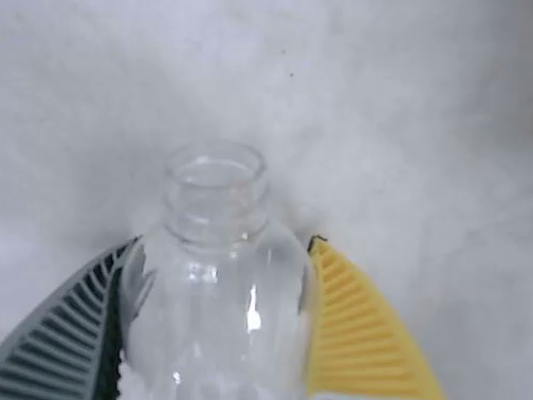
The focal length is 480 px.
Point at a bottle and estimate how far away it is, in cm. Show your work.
Position in the image: (214, 300)
Edge pixels: (121, 286), (311, 286)
Size in the image = 311 - 121 = 190 px
Actual size: about 4.3 cm
Distance from the camera = focal length * actual size / size in the image = 480 * 4.3 / 190 = 10.9 cm
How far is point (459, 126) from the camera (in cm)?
11.8
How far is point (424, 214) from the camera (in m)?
0.129
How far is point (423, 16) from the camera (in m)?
0.107
